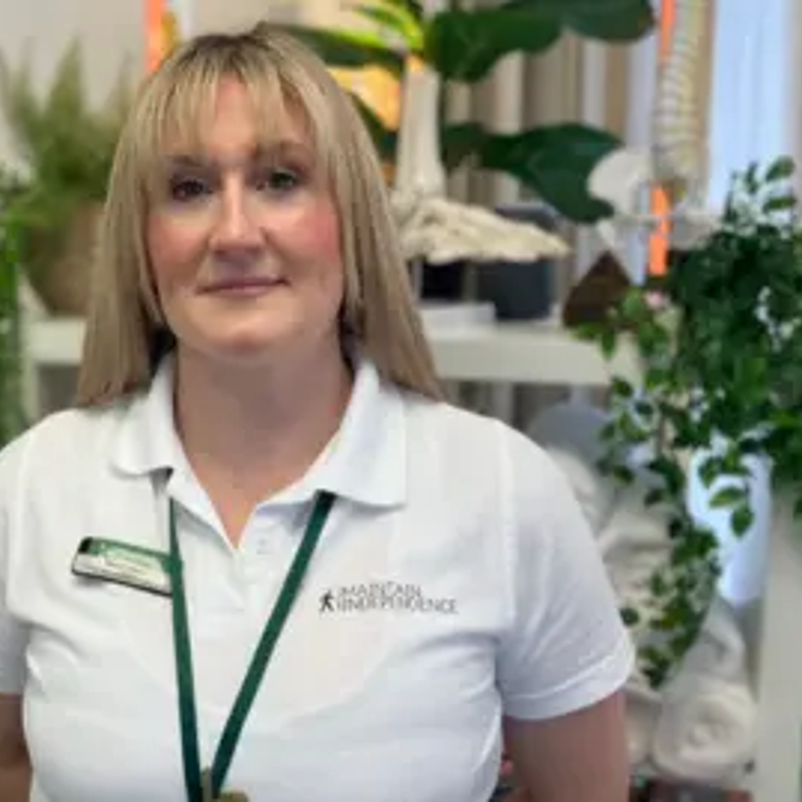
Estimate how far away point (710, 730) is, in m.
1.53
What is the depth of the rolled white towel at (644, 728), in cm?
161.4
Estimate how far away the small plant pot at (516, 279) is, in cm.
182.4
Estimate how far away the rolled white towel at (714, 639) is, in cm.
154.5
